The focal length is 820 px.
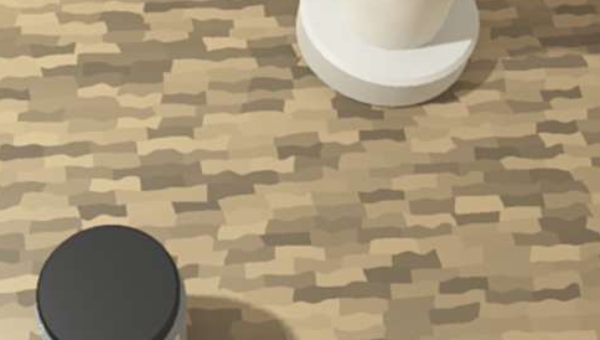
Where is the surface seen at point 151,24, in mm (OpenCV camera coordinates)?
(-118, -116, 644)

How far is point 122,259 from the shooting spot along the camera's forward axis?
42.6 cm

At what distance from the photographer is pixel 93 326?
16.04 inches

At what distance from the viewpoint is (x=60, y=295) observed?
41.3 centimetres

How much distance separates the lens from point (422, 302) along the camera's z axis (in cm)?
56.1

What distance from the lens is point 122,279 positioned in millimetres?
421

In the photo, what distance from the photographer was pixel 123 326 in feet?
1.343

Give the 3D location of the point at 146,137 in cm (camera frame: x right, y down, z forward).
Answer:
(-11.3, -2.4, 59.5)

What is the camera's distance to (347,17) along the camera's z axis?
0.613 m

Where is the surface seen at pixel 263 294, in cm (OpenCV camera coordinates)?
(-2.5, 8.4, 54.9)

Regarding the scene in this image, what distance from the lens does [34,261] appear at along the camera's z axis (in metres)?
0.539

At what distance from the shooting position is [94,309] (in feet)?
1.350
